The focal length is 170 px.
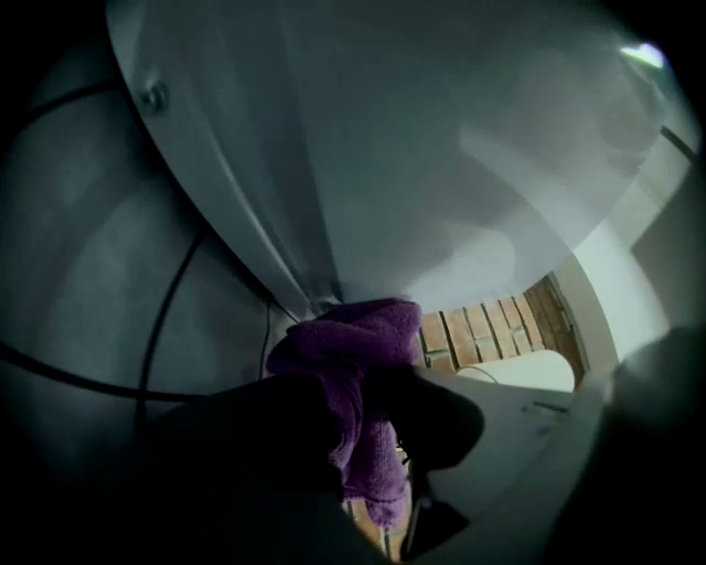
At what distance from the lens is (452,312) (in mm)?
341

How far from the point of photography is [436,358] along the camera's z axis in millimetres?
292

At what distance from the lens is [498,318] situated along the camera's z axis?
0.327 metres

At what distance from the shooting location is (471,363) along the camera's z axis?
0.922 ft
